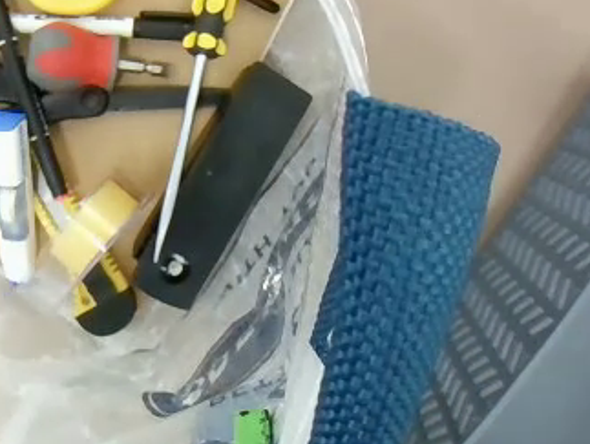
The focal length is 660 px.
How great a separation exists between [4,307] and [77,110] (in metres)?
0.120

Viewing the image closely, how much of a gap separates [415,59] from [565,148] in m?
0.094

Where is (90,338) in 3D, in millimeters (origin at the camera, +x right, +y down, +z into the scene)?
(-110, 62, 340)

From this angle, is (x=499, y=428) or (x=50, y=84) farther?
(x=499, y=428)

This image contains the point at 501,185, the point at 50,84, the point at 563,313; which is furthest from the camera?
the point at 501,185

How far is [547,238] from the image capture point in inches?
11.80

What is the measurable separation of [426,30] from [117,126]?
0.171 meters

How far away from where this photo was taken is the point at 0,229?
1.072 feet

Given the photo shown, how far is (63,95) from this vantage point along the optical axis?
0.308m

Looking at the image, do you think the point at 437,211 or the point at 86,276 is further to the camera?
the point at 86,276

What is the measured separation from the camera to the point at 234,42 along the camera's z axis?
1.104 ft

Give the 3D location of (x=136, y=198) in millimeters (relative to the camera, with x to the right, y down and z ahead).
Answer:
(-80, -13, 329)

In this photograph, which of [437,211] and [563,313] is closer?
[437,211]

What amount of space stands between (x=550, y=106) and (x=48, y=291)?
11.91 inches

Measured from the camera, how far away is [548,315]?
25.4cm

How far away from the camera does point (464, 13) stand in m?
0.341

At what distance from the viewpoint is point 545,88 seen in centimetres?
35.3

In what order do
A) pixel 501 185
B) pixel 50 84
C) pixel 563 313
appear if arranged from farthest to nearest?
1. pixel 501 185
2. pixel 50 84
3. pixel 563 313

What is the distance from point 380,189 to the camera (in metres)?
0.089

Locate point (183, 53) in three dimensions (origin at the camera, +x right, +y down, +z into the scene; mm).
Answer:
(-55, -87, 329)

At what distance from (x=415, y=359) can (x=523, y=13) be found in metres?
0.305

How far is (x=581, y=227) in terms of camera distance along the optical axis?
273 mm
